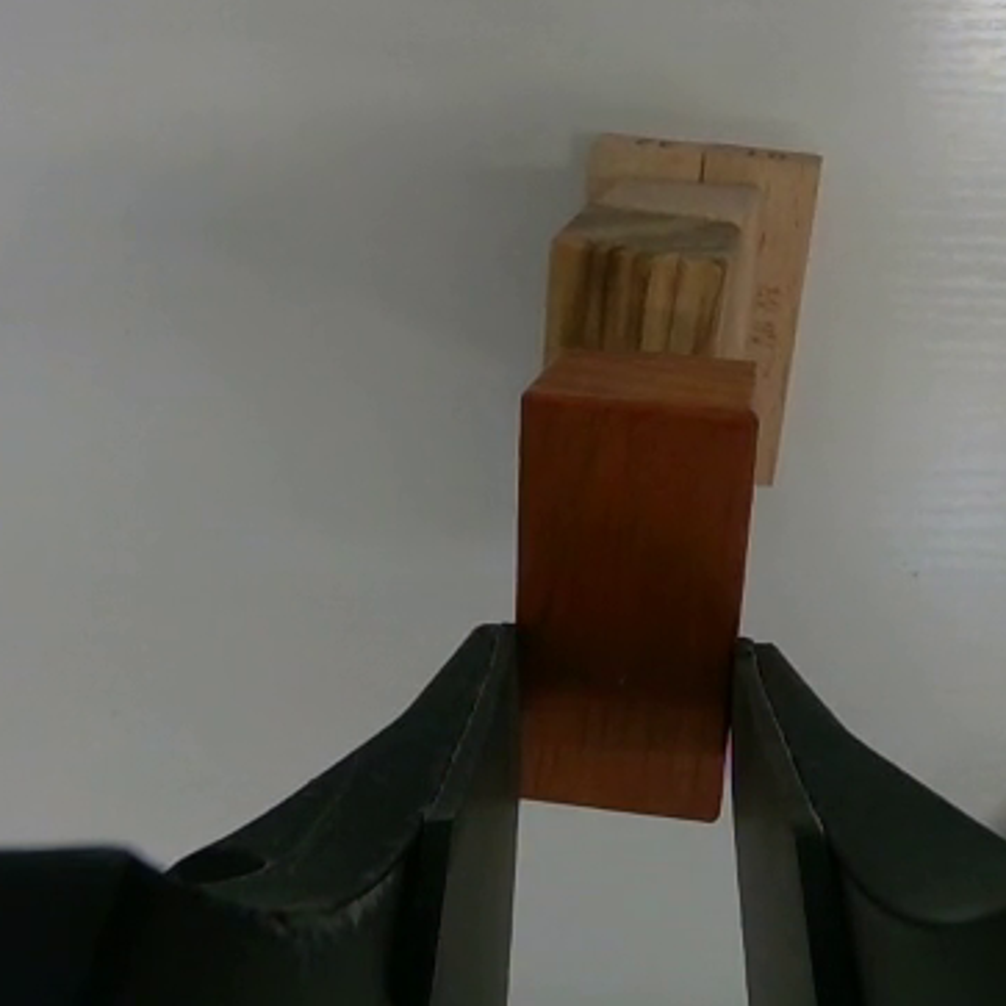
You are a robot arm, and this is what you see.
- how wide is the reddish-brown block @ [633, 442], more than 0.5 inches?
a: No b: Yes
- b
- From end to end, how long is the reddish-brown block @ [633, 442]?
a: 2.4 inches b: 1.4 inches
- a
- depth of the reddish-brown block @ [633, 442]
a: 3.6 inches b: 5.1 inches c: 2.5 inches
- b
